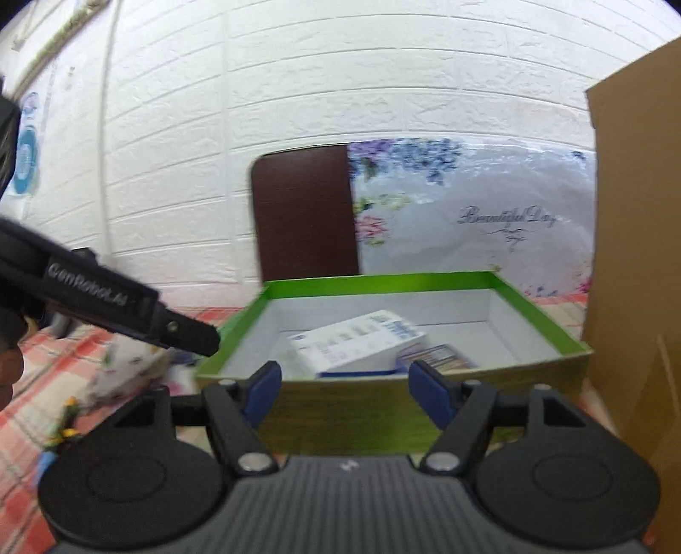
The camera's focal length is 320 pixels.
Point 391,474 is how far from the camera? A rough figure will do.
about 52 mm
What's the spatial distance between point 340,129 and point 483,414? A rough figure will do.
about 467 mm
Farther one, point 201,150 or point 311,45?
point 201,150
From where the camera is, is point 580,108 the more distant one compared to point 483,414? (Y/N)
Y
camera to point 340,129 distance pls
A rough figure will do.
about 442 mm
If I'm looking through this camera, how far away is point 278,27? A rough figure will do.
about 390 mm
